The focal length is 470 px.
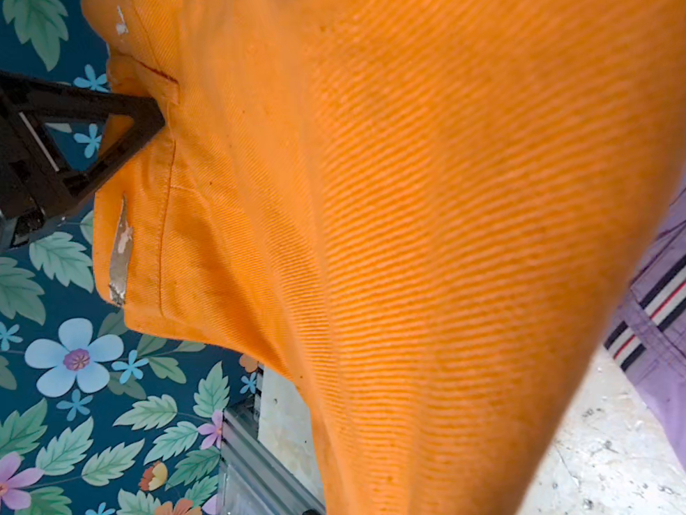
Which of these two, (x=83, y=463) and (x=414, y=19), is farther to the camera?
(x=83, y=463)

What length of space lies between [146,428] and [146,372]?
0.074m

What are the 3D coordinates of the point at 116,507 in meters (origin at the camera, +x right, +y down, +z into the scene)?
(-0.294, 0.312, 0.640)

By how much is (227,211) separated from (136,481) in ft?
1.739

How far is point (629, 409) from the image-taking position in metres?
0.258

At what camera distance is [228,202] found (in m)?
0.267

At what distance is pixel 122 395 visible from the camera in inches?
24.39

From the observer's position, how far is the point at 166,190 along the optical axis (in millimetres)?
291

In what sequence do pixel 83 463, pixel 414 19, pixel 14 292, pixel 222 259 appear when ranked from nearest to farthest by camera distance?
pixel 414 19
pixel 222 259
pixel 14 292
pixel 83 463

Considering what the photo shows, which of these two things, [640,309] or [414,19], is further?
[640,309]

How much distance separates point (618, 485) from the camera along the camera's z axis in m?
0.262

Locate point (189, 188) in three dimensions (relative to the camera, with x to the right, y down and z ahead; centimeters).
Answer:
(-8.4, -3.4, 28.9)

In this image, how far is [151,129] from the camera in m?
0.285

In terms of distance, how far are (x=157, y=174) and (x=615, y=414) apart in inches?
12.05

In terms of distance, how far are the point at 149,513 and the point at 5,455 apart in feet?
0.642

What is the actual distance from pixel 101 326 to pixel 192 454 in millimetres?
218

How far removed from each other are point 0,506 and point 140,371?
0.193 meters

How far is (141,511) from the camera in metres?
0.661

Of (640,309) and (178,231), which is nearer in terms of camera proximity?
(640,309)

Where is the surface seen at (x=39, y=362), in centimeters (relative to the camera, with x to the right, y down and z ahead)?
(-32.8, 11.3, 56.3)

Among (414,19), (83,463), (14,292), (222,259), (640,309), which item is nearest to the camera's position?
(414,19)

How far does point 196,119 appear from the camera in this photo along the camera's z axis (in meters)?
0.269

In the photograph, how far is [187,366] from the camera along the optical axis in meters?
0.657
